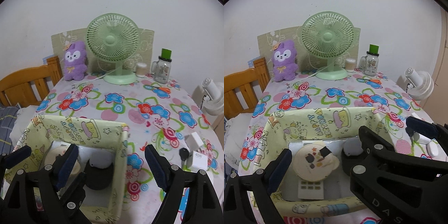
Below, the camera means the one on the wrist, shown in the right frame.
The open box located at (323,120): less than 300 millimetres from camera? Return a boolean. true
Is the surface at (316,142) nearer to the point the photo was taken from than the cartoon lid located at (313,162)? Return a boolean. false
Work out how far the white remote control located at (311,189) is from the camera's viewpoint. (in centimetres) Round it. The white remote control located at (311,189) sits about 13 centimetres away.
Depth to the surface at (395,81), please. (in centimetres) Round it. Approximately 82 centimetres.
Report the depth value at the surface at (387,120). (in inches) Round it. 12 inches.
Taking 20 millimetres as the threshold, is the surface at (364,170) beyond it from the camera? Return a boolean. true
